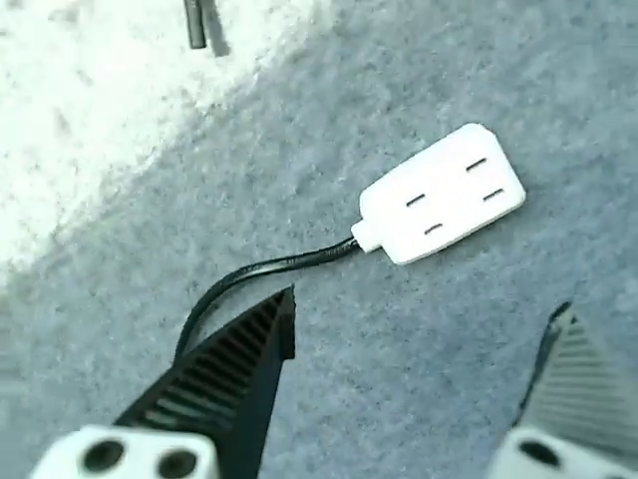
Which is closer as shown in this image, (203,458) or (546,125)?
(203,458)

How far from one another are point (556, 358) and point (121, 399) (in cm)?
18.6

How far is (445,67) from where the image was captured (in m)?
0.151

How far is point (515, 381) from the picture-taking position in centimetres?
19.5

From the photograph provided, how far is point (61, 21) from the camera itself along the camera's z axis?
15.2cm

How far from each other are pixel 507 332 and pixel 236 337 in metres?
0.127

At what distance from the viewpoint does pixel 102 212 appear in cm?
17.5

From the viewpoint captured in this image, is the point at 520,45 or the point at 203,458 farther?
the point at 520,45

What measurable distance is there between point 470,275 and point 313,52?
102 mm

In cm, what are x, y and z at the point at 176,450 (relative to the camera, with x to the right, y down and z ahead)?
(-2.2, 3.4, 7.2)

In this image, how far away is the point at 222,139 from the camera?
0.163 meters

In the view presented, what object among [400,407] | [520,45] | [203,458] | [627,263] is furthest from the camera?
[400,407]

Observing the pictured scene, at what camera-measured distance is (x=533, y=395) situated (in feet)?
0.281

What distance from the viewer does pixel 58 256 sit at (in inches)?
7.19

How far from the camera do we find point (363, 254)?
0.176m

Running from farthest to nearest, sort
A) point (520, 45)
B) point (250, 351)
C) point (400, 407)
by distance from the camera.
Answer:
point (400, 407) > point (520, 45) > point (250, 351)

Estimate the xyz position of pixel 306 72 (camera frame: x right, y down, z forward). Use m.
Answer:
(-0.004, -0.057, 0.154)

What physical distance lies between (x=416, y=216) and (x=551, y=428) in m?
0.083

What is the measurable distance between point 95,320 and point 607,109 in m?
0.212

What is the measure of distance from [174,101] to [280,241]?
6.3cm

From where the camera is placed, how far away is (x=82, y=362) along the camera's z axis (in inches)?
7.89

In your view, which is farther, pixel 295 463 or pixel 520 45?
pixel 295 463

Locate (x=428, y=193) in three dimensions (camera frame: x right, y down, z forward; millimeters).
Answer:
(36, -15, 148)
